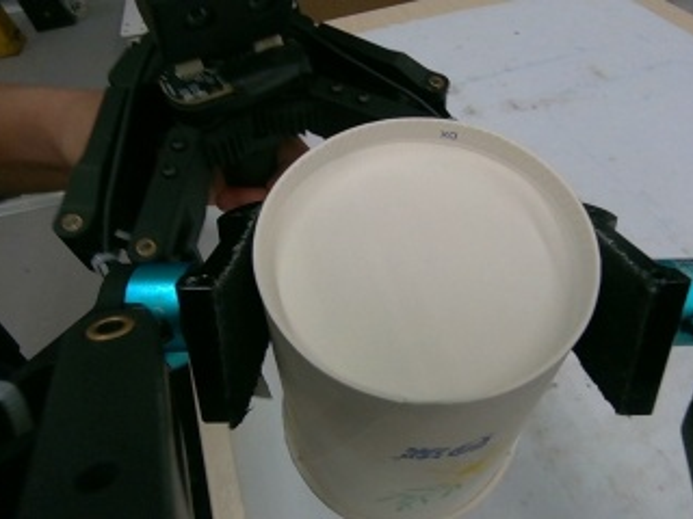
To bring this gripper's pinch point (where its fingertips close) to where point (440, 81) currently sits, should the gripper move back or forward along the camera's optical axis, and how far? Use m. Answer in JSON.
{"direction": "forward", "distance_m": 0.052}

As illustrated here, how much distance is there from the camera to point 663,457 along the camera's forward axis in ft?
0.700

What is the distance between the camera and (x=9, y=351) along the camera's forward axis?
0.487m

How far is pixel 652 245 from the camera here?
291 millimetres

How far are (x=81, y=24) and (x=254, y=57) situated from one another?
8.058 ft

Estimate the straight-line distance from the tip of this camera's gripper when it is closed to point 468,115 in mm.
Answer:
323

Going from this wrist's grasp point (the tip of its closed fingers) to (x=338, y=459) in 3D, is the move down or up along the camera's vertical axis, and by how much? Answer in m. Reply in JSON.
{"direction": "down", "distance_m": 0.033}

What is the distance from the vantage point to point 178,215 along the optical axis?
13.3 cm

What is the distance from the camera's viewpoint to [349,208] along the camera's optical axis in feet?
0.295

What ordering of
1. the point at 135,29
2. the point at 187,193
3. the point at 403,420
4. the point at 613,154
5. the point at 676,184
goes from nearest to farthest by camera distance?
the point at 403,420, the point at 187,193, the point at 676,184, the point at 613,154, the point at 135,29

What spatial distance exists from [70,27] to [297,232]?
2.561 m

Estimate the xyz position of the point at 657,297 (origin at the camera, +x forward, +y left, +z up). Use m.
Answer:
(0.071, -0.049, -0.006)

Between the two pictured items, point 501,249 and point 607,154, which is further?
point 607,154

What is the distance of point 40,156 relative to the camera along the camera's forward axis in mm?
245

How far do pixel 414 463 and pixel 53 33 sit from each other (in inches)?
101.39

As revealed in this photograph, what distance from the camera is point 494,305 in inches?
3.06

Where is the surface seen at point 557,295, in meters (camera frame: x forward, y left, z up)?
(0.077, -0.036, -0.006)

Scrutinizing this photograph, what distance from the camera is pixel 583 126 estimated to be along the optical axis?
372 millimetres

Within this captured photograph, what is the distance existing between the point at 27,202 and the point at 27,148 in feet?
4.319

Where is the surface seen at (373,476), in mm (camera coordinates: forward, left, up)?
(92, -5, -43)

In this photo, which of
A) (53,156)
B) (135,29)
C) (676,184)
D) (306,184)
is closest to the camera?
(306,184)

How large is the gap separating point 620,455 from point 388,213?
0.204m

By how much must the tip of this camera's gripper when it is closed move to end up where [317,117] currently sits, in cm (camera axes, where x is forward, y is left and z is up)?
(5.2, 2.5, 5.6)

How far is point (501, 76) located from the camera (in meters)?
0.427

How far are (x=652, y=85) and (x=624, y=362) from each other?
0.431 metres

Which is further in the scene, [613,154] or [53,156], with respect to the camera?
[613,154]

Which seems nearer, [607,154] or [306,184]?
[306,184]
